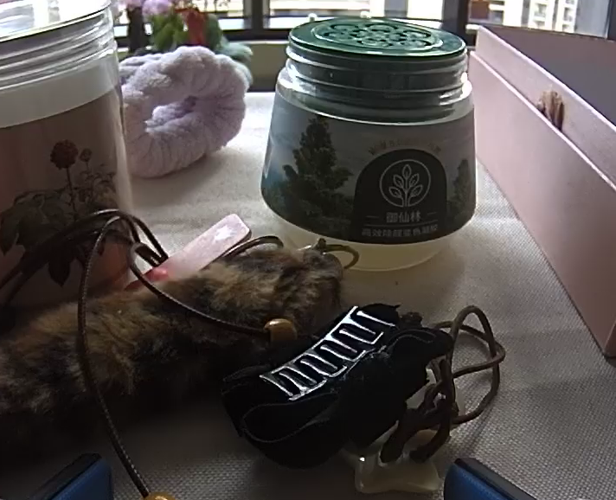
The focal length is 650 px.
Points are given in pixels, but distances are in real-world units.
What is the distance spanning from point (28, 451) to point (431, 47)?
0.180m

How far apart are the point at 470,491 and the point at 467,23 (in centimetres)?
222.4

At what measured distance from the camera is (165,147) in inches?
11.62

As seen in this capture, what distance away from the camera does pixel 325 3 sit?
81.81 inches

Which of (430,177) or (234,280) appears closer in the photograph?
(234,280)

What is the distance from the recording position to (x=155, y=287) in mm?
187

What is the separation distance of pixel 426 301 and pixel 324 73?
86 mm

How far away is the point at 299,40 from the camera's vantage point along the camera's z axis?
216 mm

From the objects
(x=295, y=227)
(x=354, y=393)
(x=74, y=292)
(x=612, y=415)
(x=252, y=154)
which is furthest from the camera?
(x=252, y=154)

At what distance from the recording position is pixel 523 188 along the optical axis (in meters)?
0.275

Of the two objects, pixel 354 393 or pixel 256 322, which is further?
pixel 256 322

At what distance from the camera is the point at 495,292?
0.230 metres

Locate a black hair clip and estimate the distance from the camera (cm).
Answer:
[331, 386], 15.0 cm

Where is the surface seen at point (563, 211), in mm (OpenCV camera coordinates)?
(98, -16, 236)

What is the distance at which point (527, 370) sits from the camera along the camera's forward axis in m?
0.194

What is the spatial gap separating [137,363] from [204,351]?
0.019 meters

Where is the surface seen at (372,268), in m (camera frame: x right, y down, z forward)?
(0.024, 0.007, 0.236)

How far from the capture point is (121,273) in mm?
215

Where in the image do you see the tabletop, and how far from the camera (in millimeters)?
[522, 403], 181 millimeters
